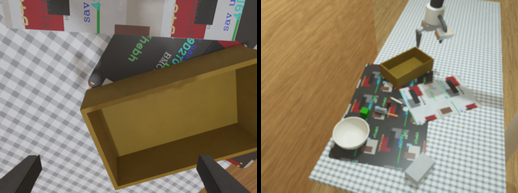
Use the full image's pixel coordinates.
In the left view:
* **the bin seen at 175,116 distance from viewpoint:** 292 mm
* **distance from camera to the spot at 121,86:** 237 mm
* **range to the spot at 194,172:** 349 mm
* **distance between the spot at 99,18 and the bin seen at 175,116:** 181 mm
* **camera distance the spot at 245,179 minus the spot at 99,18:** 411 mm
* **the spot at 62,64 camera range:** 249 mm
* **sensor-to-spot at 246,5 distance:** 239 mm
* **depth of the spot at 66,20:** 226 mm
